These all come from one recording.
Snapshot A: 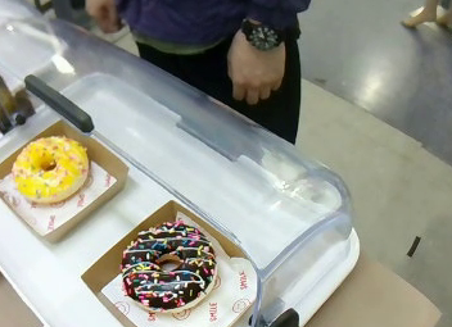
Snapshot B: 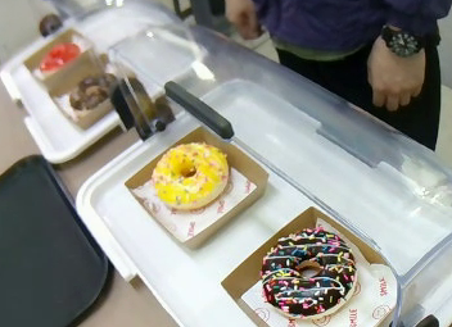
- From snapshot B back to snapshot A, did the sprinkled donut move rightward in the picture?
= no
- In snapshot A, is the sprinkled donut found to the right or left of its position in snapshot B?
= left
